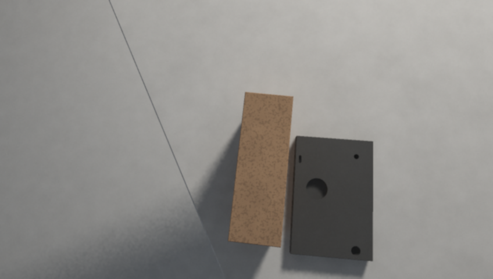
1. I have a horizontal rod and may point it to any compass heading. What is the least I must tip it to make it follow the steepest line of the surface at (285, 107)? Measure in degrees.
0°
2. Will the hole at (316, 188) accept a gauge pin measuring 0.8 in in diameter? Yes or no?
Yes
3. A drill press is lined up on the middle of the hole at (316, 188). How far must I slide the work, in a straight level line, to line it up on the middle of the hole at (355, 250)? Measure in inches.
4.0 in
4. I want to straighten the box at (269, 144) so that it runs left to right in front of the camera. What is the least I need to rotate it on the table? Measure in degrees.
84°
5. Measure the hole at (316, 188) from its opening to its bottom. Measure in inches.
0.3 in
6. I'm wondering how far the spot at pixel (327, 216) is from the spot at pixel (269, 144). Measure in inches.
6.1 in
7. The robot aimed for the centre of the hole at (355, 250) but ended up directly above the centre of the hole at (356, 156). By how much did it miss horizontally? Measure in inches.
5.4 in
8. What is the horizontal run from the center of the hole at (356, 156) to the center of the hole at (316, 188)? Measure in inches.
3.1 in
